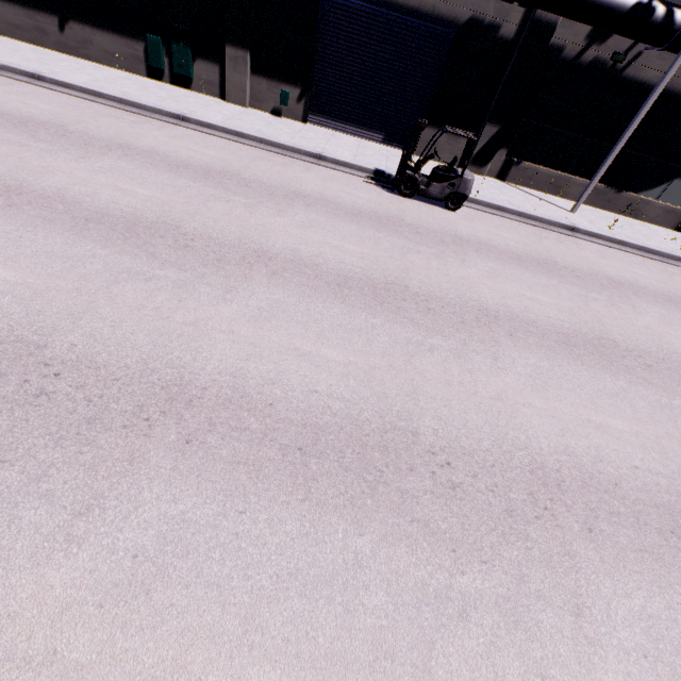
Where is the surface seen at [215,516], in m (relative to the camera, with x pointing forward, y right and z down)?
(3.41, -1.25, 1.76)

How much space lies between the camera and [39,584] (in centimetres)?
277

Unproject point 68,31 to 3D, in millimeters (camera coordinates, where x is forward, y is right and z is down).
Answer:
(13992, -11172, -12702)

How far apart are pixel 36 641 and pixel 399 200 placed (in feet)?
39.7

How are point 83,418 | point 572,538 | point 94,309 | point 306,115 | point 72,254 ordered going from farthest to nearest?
point 306,115, point 72,254, point 94,309, point 572,538, point 83,418

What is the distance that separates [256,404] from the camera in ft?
14.6

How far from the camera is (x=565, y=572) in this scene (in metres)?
3.79

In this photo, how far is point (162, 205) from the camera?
7.64 metres

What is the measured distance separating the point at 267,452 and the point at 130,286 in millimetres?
3687

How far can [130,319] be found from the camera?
16.5 feet

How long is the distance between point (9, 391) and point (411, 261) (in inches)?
299

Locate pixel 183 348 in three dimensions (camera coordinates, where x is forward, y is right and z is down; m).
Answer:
(4.86, -2.24, 0.11)

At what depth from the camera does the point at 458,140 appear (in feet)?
49.2

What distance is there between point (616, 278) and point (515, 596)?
36.3ft

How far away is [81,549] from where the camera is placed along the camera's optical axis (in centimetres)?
299

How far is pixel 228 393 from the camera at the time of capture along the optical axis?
448cm

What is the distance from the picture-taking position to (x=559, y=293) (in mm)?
9023

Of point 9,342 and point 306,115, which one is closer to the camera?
point 9,342

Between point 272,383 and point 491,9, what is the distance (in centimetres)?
1589

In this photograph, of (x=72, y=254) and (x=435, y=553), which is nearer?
(x=435, y=553)

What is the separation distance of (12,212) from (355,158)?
10.6 m

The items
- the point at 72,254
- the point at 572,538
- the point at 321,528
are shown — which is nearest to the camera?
the point at 321,528

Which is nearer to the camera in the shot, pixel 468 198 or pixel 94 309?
pixel 94 309
